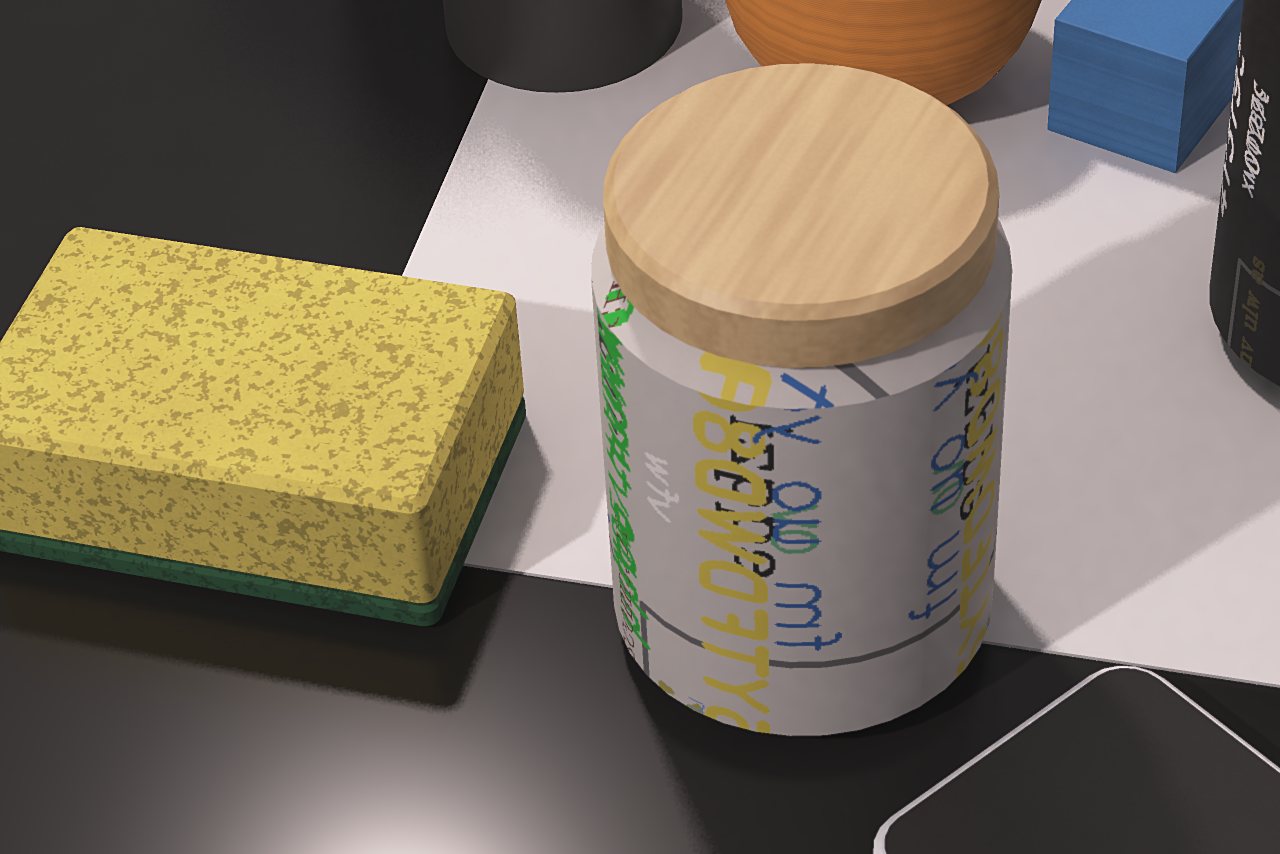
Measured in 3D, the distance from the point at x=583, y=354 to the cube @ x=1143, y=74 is fifteen centimetres.
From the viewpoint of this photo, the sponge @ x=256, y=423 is sixty-two centimetres away.
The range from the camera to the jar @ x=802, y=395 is fifty-three centimetres.
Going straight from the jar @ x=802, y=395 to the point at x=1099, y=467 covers fourteen centimetres.
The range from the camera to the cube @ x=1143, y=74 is seventy centimetres.
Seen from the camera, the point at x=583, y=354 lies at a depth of sixty-eight centimetres.
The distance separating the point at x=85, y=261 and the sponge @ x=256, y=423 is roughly seven centimetres.
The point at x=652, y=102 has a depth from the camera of seventy-four centimetres.
